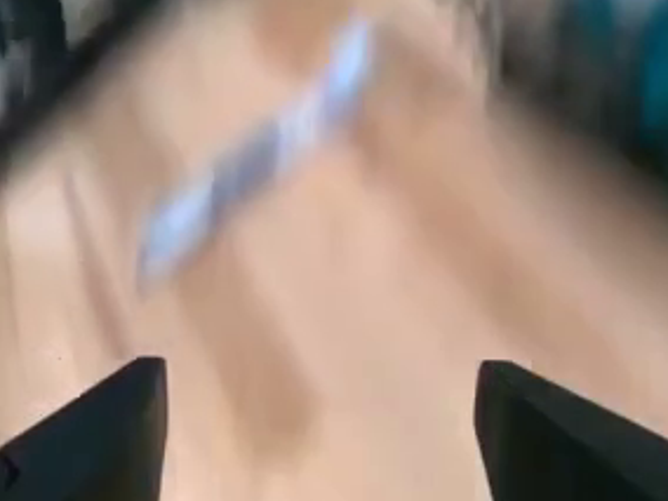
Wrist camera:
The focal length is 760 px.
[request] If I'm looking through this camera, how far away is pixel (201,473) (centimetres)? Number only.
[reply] 38.7
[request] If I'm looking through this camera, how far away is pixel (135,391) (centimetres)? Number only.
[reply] 8.9
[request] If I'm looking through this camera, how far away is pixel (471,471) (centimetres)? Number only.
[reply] 31.7
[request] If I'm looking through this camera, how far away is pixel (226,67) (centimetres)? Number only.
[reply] 54.5
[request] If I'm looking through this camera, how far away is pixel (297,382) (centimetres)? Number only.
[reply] 38.4
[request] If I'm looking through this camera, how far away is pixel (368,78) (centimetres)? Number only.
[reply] 46.1
